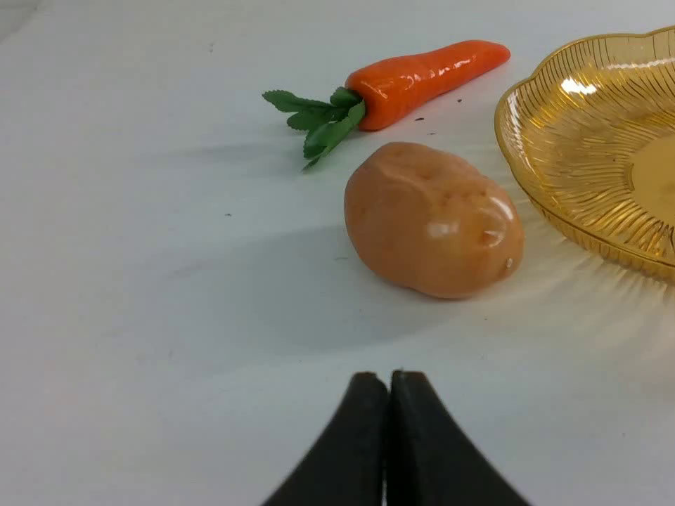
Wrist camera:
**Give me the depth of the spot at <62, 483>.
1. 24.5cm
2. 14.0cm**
1

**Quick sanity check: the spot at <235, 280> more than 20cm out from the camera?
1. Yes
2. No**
1

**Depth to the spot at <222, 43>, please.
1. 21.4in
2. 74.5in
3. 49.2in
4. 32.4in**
1

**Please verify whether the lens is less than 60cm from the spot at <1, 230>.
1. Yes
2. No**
1

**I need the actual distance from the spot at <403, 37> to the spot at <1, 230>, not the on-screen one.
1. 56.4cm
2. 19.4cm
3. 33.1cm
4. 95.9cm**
3

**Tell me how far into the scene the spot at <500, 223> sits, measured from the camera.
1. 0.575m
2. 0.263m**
2

